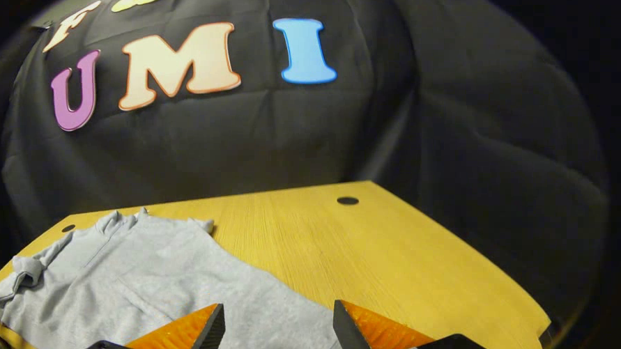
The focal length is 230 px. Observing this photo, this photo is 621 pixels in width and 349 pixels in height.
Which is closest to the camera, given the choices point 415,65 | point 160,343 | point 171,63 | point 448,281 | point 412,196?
point 160,343

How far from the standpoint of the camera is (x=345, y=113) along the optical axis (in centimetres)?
72.1

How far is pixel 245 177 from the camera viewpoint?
0.68 metres

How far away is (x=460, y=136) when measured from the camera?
67.1 cm

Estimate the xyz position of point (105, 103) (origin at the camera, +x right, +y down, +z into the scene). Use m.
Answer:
(-0.626, -0.302, 0.454)

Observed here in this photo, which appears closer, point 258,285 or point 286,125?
point 258,285

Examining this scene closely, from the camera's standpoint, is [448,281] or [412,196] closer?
[448,281]

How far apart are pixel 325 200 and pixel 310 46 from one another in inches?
22.06

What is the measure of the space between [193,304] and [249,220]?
284mm

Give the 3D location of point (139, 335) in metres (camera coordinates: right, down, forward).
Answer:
(-0.189, 0.201, 0.130)

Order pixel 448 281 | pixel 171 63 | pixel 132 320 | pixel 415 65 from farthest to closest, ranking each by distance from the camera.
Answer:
1. pixel 415 65
2. pixel 171 63
3. pixel 448 281
4. pixel 132 320

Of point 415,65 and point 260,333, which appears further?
point 415,65

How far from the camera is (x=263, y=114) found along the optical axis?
64.5cm

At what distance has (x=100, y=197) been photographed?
526 mm

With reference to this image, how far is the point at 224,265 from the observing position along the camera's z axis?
30.2 cm

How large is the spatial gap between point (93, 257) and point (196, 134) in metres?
0.48

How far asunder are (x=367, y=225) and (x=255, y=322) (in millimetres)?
333

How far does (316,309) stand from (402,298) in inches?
4.79

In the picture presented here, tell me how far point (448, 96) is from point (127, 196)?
1202mm

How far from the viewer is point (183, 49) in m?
0.50

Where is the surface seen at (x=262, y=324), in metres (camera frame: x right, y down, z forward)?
(-0.048, 0.188, 0.194)

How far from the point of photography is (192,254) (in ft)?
1.05

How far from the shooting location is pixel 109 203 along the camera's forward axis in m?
0.55
